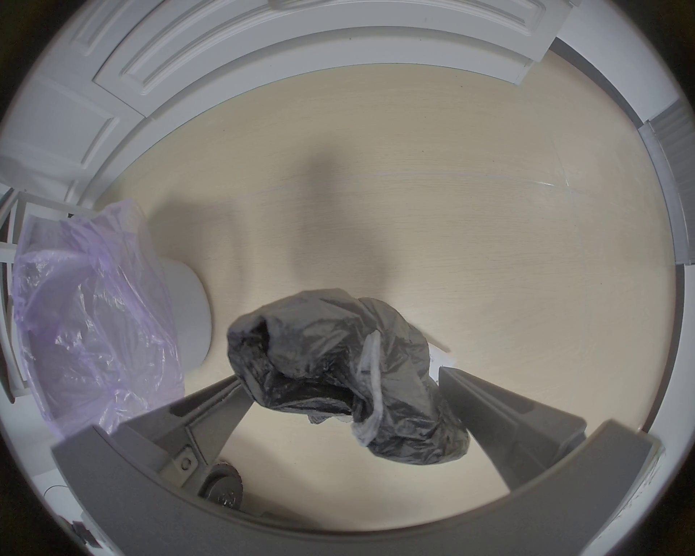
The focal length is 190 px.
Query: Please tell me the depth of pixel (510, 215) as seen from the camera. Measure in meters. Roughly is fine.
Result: 0.19 m
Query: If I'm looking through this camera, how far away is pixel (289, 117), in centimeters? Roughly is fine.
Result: 23 cm
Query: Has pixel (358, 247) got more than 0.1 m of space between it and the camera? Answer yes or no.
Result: yes
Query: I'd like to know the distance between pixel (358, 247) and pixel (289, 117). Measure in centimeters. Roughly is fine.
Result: 24 cm
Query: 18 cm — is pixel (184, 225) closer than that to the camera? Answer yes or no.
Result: no
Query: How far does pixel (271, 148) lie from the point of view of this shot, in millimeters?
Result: 233 mm
